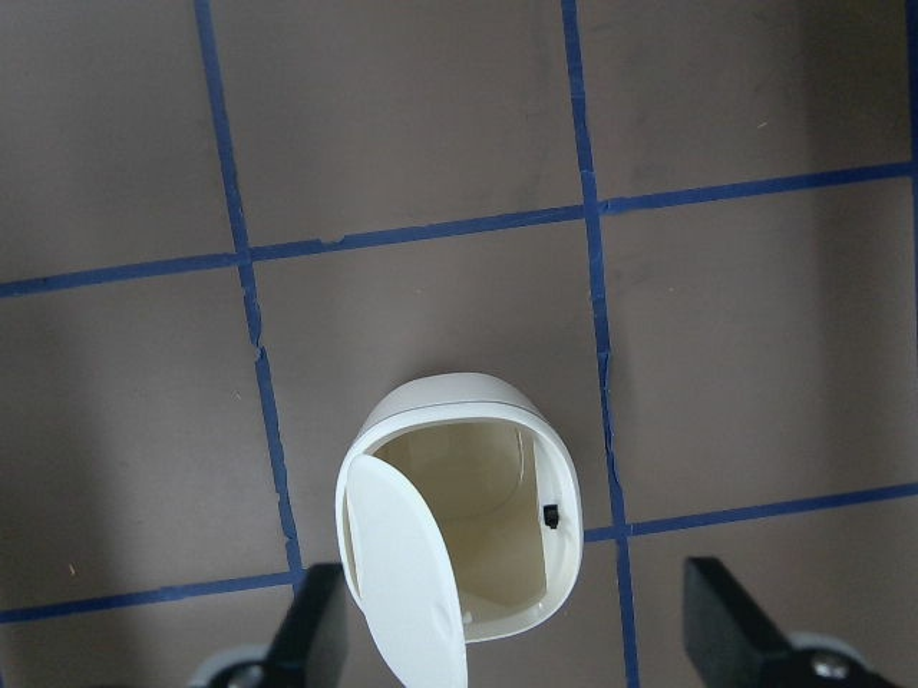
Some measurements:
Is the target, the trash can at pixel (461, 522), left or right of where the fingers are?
Left
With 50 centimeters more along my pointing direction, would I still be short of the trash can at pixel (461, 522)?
No
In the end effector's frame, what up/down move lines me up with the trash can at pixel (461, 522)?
Down by 10.0 centimeters
